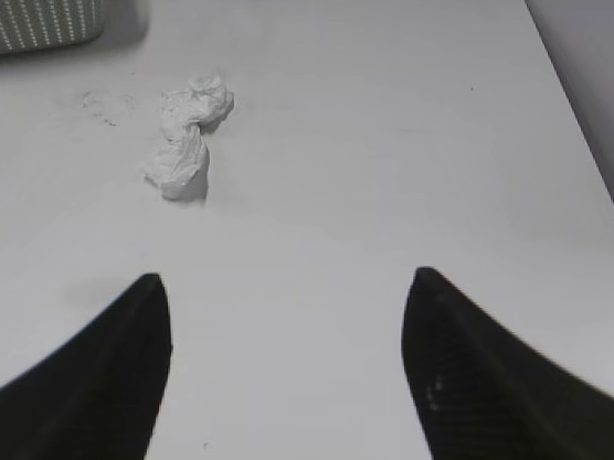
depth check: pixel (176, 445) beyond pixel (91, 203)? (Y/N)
N
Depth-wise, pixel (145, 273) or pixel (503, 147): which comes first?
Looking at pixel (145, 273) and pixel (503, 147), what sits nearer the lens is pixel (145, 273).
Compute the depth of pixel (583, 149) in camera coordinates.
The picture puts pixel (583, 149) at a depth of 477 mm.
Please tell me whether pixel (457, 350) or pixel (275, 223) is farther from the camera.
Depth comparison of pixel (457, 350) and pixel (275, 223): the farther is pixel (275, 223).
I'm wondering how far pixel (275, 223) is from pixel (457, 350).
Measured in 3D, the distance from pixel (457, 350) to pixel (275, 223) is 307 mm.
